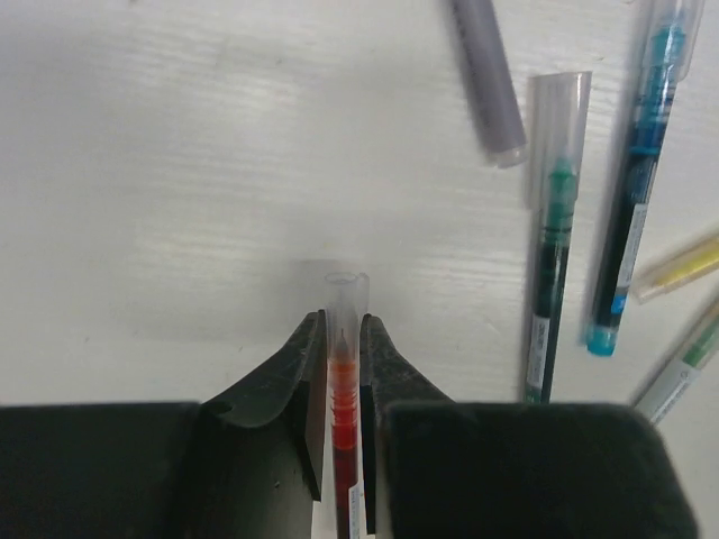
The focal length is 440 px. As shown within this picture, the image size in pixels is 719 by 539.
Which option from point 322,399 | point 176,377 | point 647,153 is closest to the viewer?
point 322,399

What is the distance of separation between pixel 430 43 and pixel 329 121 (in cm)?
3.9

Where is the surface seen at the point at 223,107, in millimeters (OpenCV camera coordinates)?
(-44, -53, 138)

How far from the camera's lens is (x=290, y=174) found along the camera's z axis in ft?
0.477

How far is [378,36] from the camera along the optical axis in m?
0.131

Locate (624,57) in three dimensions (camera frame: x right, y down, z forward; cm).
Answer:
(8.1, -6.8, 13.5)

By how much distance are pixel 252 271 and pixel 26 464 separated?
0.127 m

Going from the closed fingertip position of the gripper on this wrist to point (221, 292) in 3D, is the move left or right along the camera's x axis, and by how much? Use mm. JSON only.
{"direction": "left", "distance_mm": 45}

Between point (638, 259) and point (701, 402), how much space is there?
7.6 cm

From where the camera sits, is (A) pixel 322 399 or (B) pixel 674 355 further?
(B) pixel 674 355

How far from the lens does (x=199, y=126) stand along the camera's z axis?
13.9cm

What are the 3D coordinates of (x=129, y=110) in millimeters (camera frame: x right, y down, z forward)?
(-73, -52, 137)

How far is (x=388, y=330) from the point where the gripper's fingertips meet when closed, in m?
0.024

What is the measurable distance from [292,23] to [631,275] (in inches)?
5.58

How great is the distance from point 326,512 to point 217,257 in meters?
0.128

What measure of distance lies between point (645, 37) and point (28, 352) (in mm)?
240

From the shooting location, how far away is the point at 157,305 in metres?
0.161

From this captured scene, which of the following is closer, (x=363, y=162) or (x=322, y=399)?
(x=322, y=399)

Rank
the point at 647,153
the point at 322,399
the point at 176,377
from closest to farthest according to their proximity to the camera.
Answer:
the point at 322,399 < the point at 647,153 < the point at 176,377

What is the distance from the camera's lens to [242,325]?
0.541 ft

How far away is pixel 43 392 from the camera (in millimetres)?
173

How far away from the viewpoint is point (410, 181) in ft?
0.483

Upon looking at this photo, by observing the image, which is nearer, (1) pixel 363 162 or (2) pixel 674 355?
(1) pixel 363 162

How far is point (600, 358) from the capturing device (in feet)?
0.571

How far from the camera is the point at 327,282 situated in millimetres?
153

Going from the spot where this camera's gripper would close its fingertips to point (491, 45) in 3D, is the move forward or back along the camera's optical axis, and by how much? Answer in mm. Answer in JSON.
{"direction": "back", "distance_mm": 20}

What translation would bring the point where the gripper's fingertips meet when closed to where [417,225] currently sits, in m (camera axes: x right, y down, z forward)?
(0.025, -0.034, 0.003)
